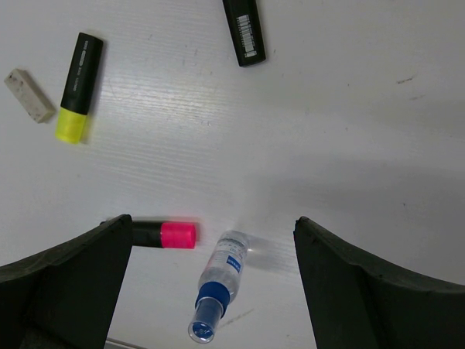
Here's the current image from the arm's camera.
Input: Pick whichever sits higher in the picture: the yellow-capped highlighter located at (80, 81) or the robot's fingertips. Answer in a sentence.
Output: The yellow-capped highlighter located at (80, 81) is higher in the picture.
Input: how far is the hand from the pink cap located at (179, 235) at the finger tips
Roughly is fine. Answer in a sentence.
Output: The distance from the fingertips to the pink cap located at (179, 235) is 16 cm.
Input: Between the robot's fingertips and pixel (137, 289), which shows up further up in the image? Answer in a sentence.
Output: In the image, the robot's fingertips appear further up.
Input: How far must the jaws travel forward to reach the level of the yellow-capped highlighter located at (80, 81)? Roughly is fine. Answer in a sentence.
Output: Measured along the approach axis, the fingertips are short of the yellow-capped highlighter located at (80, 81) by 18 cm.
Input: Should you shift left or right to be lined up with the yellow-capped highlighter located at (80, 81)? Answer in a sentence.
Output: For alignment with the yellow-capped highlighter located at (80, 81), the direction of travel is left.
